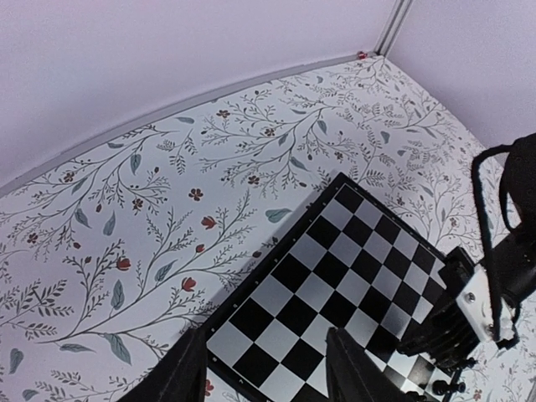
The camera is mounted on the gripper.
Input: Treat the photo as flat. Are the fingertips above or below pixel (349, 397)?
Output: In the photo, the fingertips are above pixel (349, 397).
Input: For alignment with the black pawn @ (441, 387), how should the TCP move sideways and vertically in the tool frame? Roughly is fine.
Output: 19 centimetres to the right and 20 centimetres down in the gripper's own frame.
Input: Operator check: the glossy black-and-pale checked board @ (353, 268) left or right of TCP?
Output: Right!
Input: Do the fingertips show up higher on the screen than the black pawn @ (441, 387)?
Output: Yes.
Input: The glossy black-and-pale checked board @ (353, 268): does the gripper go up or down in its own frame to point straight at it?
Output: For pointing at the glossy black-and-pale checked board @ (353, 268), the required vertical shift in the gripper's frame is down.
